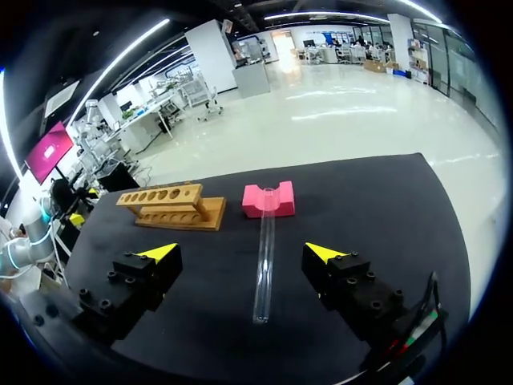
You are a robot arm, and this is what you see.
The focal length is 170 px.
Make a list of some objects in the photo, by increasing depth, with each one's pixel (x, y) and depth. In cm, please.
clear glass test tube: [261, 310], 17.6 cm
pink block: [283, 197], 24.9 cm
wooden test tube rack: [179, 207], 33.8 cm
white desk: [155, 107], 282.9 cm
white office chair: [195, 92], 283.4 cm
white desk: [136, 135], 308.4 cm
white office chair: [170, 111], 358.3 cm
white desk: [329, 55], 412.4 cm
white office chair: [313, 56], 430.7 cm

